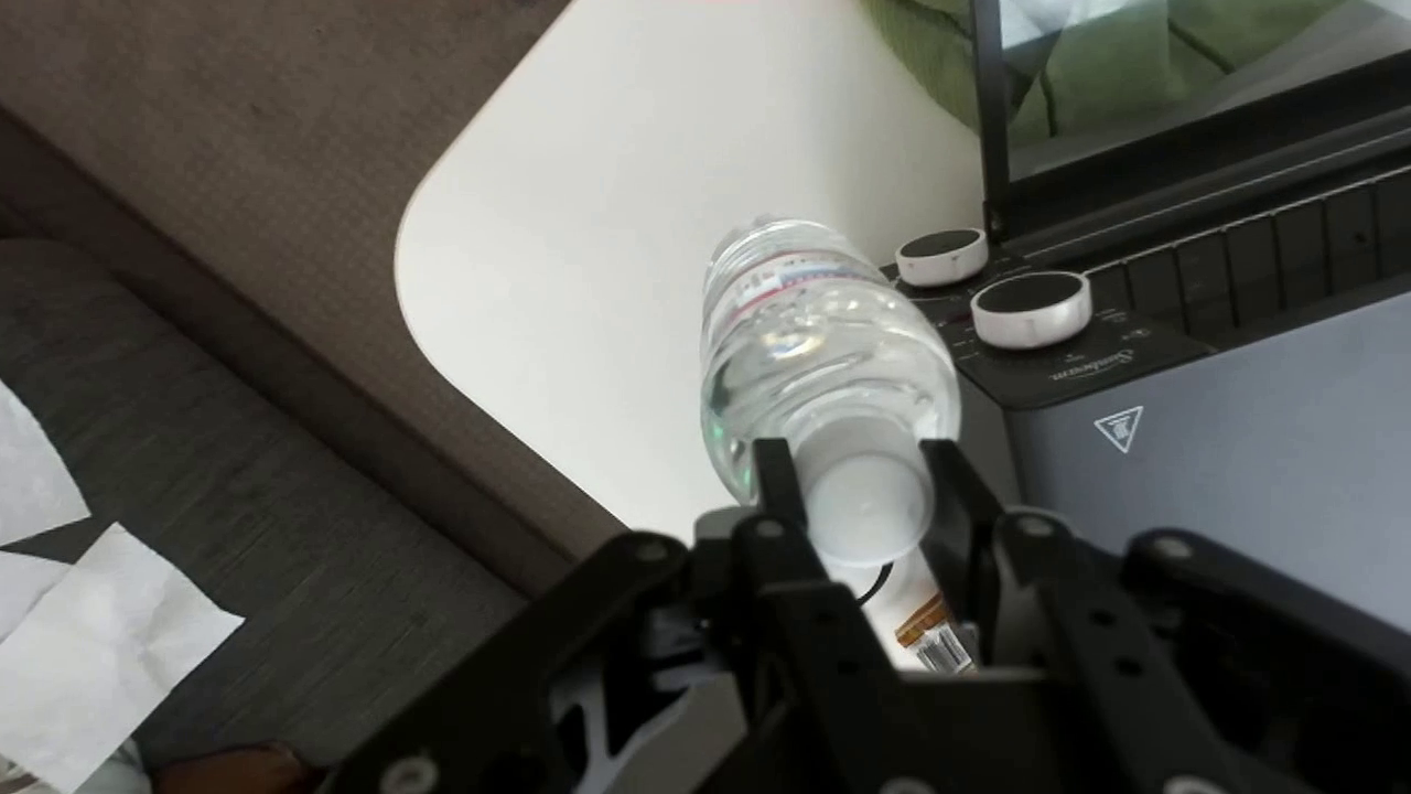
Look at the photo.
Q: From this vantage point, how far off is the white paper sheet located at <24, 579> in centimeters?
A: 82.0 centimetres.
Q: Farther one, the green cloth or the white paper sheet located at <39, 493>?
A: The white paper sheet.
